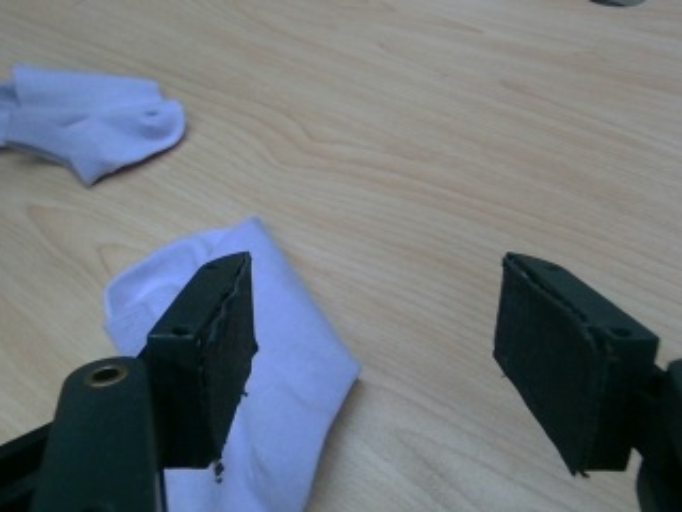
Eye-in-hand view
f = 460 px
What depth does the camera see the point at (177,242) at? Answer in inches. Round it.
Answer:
8 inches
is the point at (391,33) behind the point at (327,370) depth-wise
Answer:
yes
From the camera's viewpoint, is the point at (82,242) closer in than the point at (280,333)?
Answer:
no
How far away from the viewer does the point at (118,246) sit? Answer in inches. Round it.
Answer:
9 inches
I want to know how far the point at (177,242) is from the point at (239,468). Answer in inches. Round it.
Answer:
4 inches
